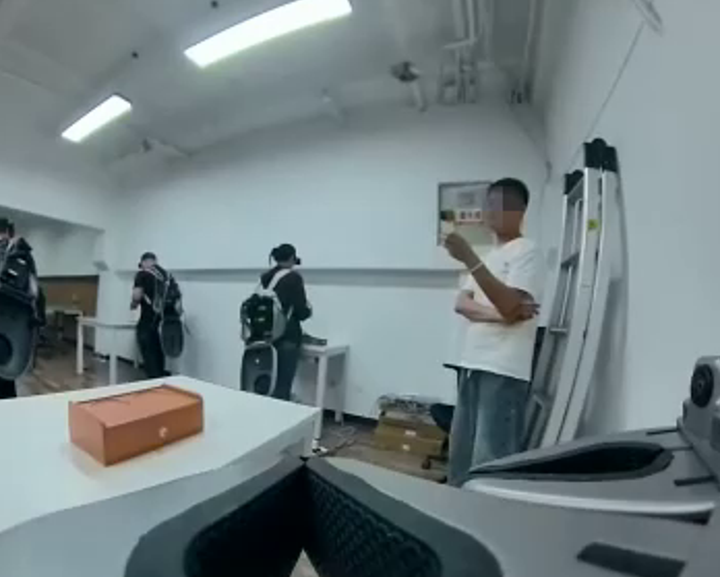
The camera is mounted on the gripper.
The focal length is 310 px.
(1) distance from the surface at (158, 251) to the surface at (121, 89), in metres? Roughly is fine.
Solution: Approximately 2.07 metres.
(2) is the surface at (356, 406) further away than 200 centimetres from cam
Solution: Yes.
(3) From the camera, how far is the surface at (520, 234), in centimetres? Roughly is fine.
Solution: Approximately 142 centimetres.
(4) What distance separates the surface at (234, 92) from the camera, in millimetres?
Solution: Approximately 2801 millimetres.
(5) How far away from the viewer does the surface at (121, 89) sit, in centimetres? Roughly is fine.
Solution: Approximately 248 centimetres.
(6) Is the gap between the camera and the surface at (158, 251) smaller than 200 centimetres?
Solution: No.
